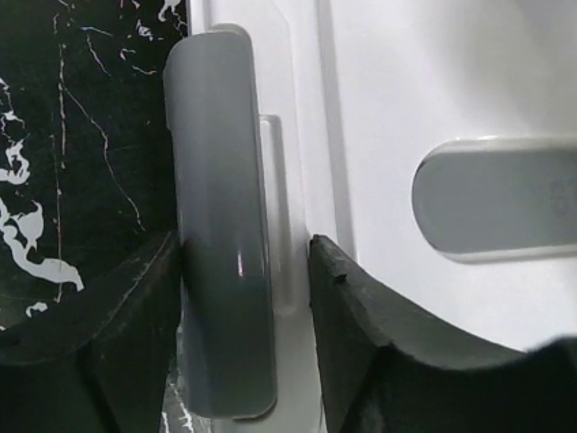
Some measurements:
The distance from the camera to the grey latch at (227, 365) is 12.8 centimeters.
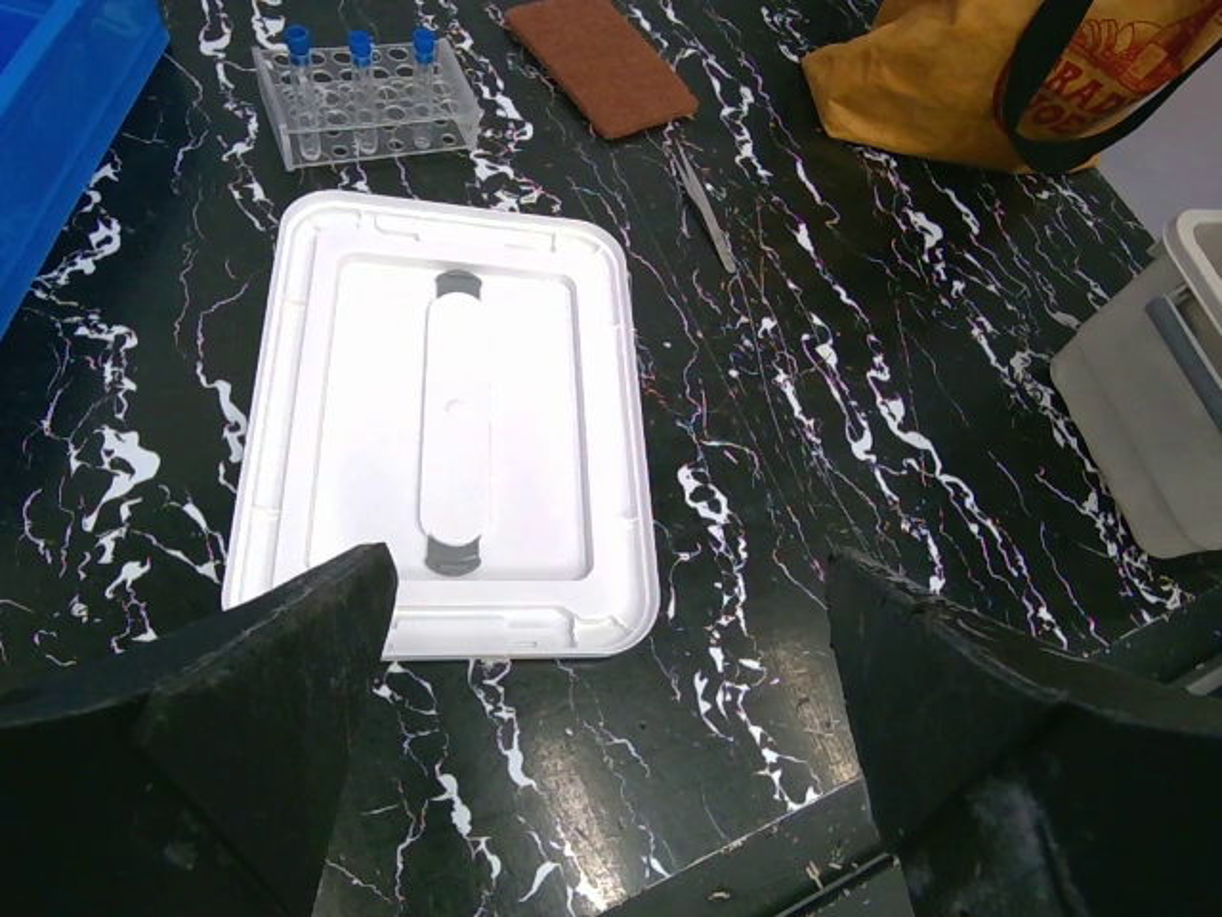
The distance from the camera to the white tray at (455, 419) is 43.5 centimeters.
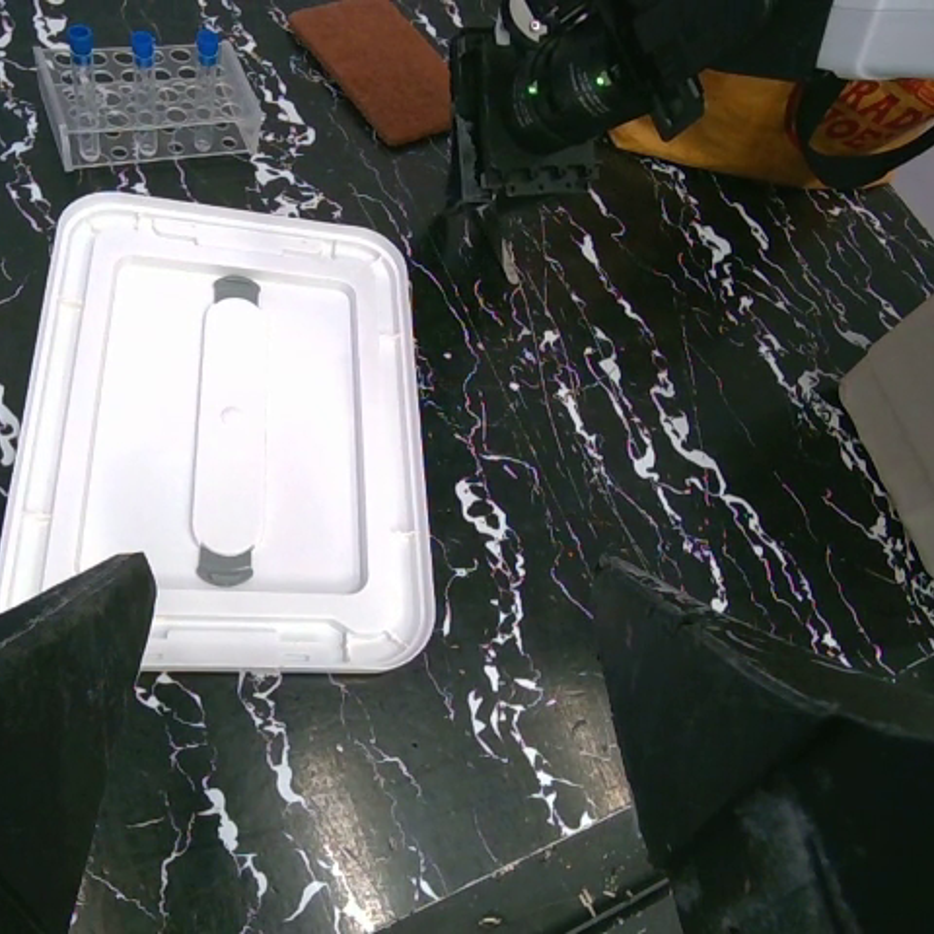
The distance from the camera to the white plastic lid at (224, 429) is 43.5 centimeters.
